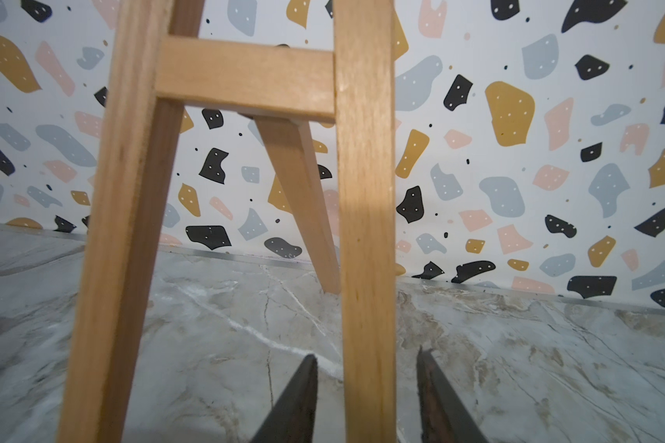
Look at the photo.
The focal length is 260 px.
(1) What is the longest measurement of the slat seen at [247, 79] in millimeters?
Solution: 60
